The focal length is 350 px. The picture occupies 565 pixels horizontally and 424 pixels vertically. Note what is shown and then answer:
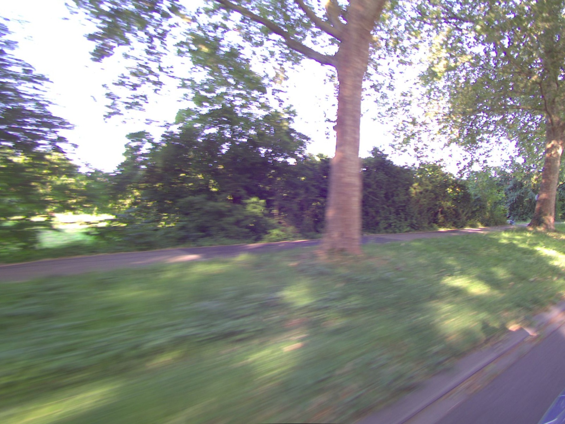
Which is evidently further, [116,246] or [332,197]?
[116,246]

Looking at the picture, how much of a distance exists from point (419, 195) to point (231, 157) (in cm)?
1152

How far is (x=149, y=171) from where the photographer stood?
15090mm

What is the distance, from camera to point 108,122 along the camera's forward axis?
46.8 ft

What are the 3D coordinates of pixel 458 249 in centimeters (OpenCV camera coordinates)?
(512, 104, 999)

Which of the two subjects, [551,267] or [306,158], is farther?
[306,158]

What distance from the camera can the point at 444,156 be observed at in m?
21.7

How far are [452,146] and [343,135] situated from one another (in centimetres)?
1984

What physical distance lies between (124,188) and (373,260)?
11265 millimetres

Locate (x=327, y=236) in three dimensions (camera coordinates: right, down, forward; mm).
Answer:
(1044, 548, 8110)

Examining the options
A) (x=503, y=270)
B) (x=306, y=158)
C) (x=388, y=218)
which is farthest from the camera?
(x=388, y=218)

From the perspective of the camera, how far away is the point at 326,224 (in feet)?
27.1

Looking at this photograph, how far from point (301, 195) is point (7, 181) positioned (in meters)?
9.97

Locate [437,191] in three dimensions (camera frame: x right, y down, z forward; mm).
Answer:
(9647, -1239, 21359)

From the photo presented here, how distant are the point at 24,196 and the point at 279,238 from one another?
8.13 m

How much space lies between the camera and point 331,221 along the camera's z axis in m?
8.18

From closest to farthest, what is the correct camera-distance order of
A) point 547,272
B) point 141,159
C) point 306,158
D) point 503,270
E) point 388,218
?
point 503,270, point 547,272, point 141,159, point 306,158, point 388,218

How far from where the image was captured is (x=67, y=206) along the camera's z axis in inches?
425

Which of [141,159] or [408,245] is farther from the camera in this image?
[141,159]

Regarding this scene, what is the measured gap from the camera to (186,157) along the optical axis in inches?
601

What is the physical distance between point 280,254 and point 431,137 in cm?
1652

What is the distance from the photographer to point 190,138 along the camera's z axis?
1438 centimetres

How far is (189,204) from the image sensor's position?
41.8 feet
